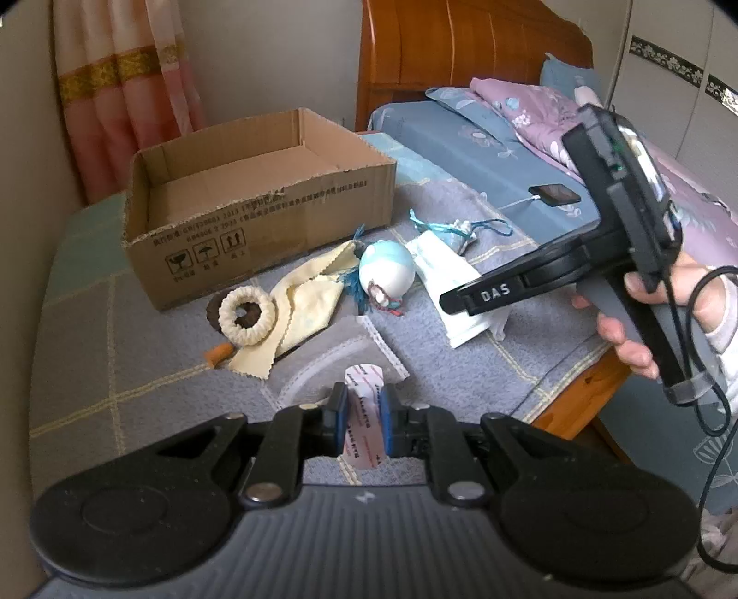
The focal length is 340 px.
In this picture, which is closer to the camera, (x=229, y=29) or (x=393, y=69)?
(x=229, y=29)

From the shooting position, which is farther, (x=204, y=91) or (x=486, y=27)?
(x=486, y=27)

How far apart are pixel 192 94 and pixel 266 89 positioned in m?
0.389

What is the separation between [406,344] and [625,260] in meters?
0.169

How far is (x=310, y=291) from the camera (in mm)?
262

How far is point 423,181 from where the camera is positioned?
17.34 inches

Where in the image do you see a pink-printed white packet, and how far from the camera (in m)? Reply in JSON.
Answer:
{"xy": [365, 392], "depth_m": 0.144}

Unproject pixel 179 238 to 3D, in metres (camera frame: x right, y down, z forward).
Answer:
(-0.143, -0.055, 0.233)

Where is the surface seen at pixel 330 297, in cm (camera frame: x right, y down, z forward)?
(-2.7, -0.9, 26.1)

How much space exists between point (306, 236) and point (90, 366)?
23.3cm

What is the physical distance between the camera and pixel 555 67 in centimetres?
116.8

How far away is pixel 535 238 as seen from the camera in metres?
0.706

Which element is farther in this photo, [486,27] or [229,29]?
[486,27]

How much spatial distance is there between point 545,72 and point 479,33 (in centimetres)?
45.6

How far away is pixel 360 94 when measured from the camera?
1.067m

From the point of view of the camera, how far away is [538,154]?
33.95 inches

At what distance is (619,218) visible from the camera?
132mm

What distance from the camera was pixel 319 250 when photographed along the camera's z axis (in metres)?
0.327
